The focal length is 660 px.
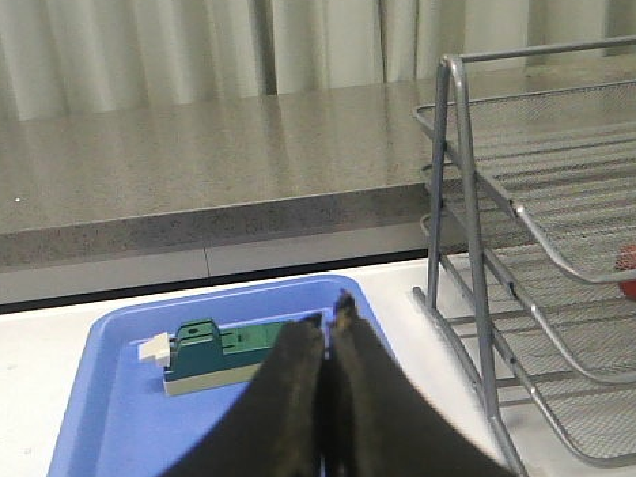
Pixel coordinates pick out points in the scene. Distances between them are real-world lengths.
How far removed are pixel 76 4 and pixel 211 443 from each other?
1219mm

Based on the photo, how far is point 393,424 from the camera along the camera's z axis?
0.082 m

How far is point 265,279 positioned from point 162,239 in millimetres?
126

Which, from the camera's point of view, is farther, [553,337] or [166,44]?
[166,44]

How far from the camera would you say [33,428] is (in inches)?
21.85

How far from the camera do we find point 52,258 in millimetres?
726

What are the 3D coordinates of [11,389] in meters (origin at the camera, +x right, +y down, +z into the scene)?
(-0.273, 0.134, 0.607)

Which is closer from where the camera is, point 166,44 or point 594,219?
point 594,219

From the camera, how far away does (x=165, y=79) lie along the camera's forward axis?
1.231 m

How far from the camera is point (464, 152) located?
1.494 ft

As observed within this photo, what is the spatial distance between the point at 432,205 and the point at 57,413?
362 millimetres

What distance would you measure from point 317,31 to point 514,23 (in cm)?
37.2

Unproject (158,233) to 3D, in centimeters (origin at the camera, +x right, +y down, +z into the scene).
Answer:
(-17.4, -0.6, 72.8)

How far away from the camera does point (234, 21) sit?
1191 mm

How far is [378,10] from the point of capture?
1215mm

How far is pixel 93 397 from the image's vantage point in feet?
1.803

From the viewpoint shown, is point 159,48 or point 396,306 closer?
point 396,306

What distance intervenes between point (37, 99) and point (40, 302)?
0.602 meters

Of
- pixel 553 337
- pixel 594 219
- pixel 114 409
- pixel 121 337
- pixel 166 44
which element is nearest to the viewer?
pixel 553 337

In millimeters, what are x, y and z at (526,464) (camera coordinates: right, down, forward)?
(145, 156, 471)

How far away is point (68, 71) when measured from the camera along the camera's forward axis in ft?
4.005

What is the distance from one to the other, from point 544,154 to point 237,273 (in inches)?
14.15

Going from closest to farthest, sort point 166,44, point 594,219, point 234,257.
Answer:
point 594,219
point 234,257
point 166,44
